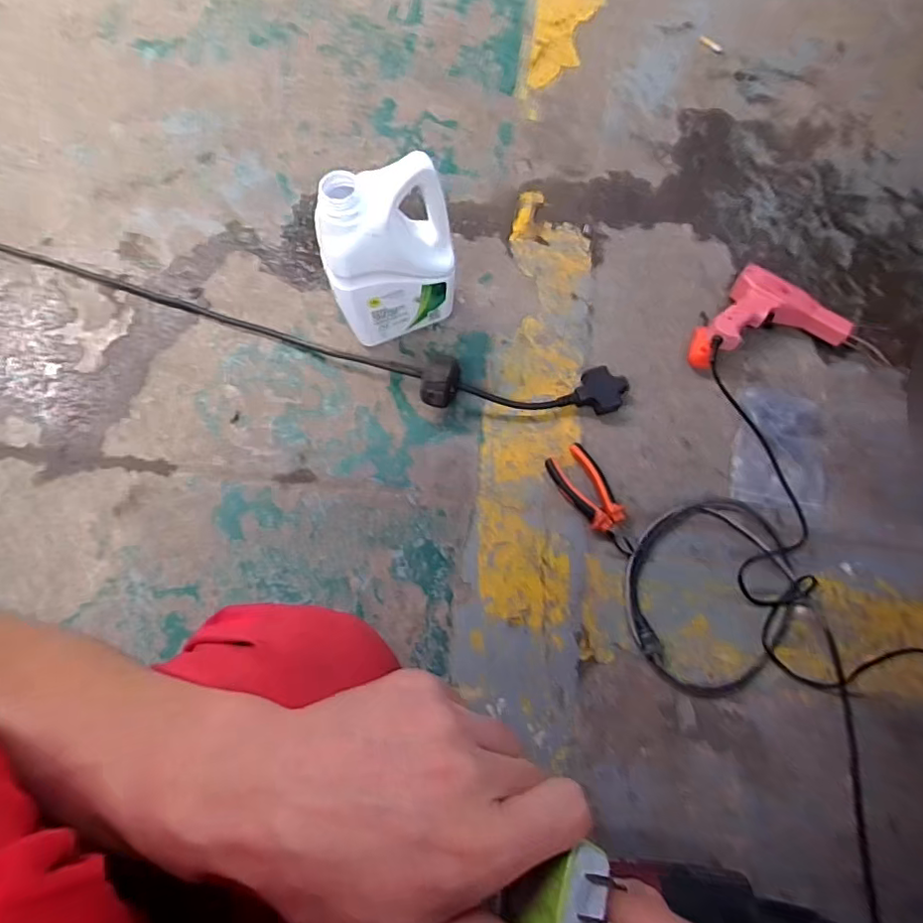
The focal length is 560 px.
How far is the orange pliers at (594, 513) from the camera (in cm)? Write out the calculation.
Opposite edges: (553, 459), (625, 556)
True span across the line of sight ≈ 15.5 cm
Apparent span = √((625 - 553)² + (556 - 459)²) = 121 px
Depth = focal length × true span / apparent span = 560 × 15.5 / 121 = 71.7 cm
